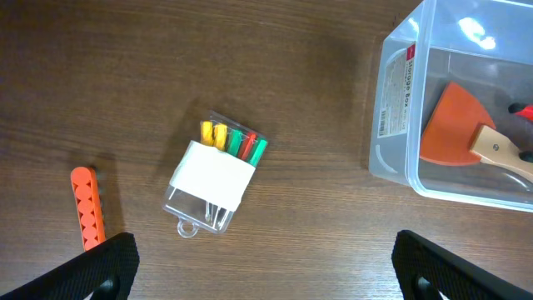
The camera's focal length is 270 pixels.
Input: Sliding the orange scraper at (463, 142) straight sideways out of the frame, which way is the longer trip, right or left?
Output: left
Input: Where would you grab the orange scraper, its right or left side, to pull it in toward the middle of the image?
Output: left
